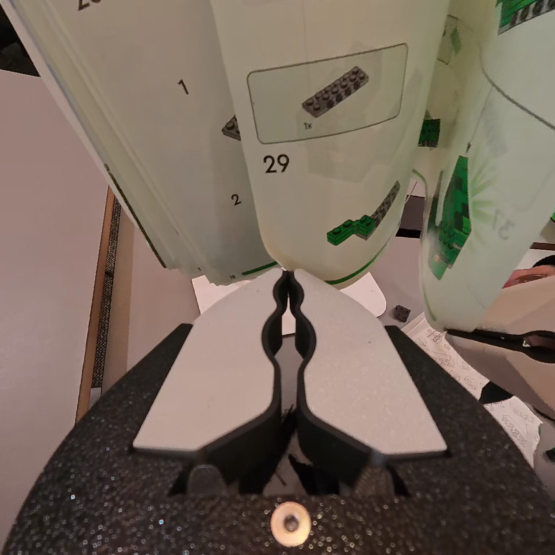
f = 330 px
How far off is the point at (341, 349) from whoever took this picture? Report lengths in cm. ~8.6 centimetres
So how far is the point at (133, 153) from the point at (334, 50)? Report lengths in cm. ~8.5 centimetres
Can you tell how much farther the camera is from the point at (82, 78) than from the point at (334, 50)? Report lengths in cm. ~2.7 centimetres
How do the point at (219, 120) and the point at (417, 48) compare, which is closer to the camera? the point at (417, 48)
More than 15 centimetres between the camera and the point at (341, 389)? no
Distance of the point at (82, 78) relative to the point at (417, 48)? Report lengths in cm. ~10.7 centimetres
